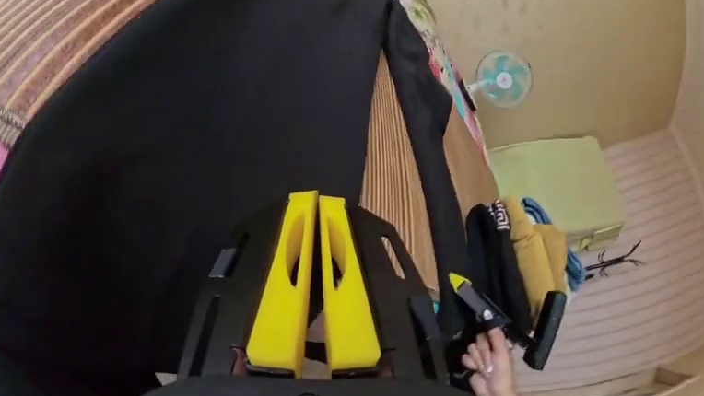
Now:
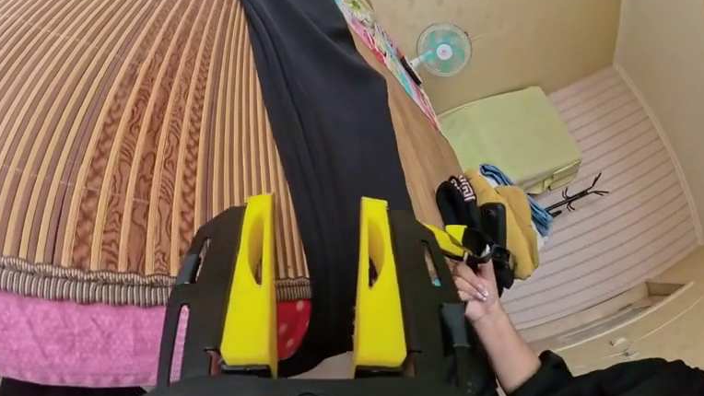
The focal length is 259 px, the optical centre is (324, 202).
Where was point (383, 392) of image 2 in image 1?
on the gripper
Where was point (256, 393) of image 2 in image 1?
on the gripper
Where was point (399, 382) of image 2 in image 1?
on the gripper
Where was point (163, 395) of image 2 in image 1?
on the gripper
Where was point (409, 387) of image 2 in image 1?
on the gripper
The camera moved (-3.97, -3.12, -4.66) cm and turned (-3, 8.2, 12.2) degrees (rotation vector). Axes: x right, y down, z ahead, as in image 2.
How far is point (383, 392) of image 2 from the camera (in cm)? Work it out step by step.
Match in image 1: it moves with the camera, so can't triangulate
Depth by eye ~ 4.7 cm
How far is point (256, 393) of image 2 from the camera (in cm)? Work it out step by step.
Match in image 1: it moves with the camera, so can't triangulate
Depth by eye ~ 4.6 cm
